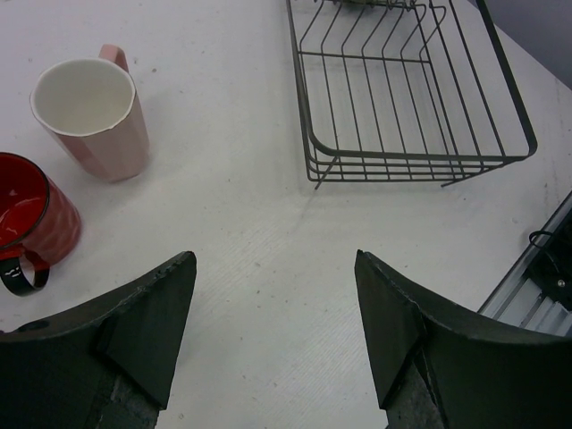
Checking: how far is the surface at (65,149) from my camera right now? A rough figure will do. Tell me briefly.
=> From the viewpoint of this photo, the surface at (65,149) is 31 centimeters away.
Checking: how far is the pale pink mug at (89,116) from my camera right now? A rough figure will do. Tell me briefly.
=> From the viewpoint of this photo, the pale pink mug at (89,116) is 33 centimeters away.
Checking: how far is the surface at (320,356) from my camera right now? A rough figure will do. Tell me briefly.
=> From the viewpoint of this photo, the surface at (320,356) is 36 centimeters away.
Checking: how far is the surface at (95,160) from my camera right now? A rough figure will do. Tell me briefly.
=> From the viewpoint of this photo, the surface at (95,160) is 32 centimeters away.
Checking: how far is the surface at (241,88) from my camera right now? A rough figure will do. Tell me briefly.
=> From the viewpoint of this photo, the surface at (241,88) is 46 centimeters away.
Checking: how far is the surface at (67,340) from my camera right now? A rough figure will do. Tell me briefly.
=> From the viewpoint of this photo, the surface at (67,340) is 6 centimeters away.
